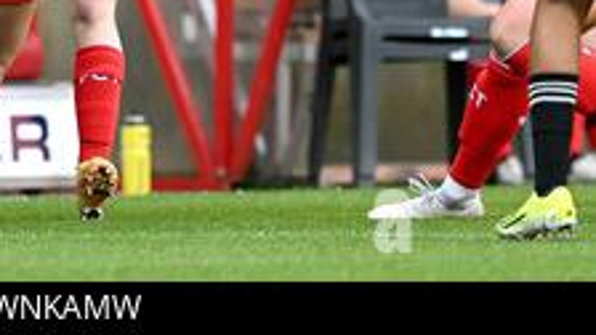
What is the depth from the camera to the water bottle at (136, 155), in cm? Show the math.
Edge pixels: (135, 114), (137, 196)
True size across the line of sight ≈ 34.7 cm
Size in the image = sqrt((137 - 135)^2 + (196 - 114)^2) = 82 px
Focal length ≈ 3710 px
Distance = focal length * true size / size in the image = 3710 * 34.7 / 82 = 1570.0 cm
